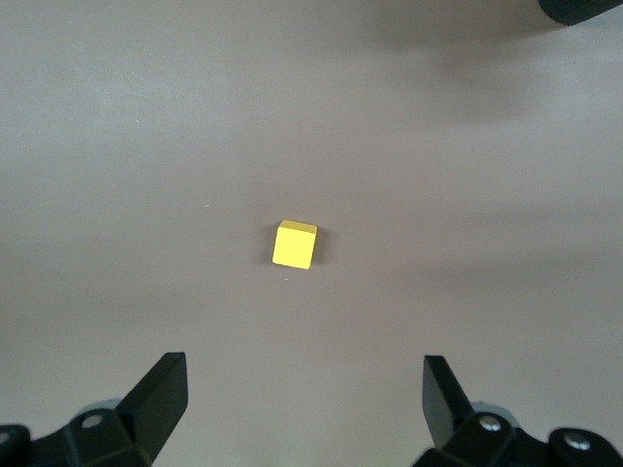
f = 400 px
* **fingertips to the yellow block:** 36.2 centimeters
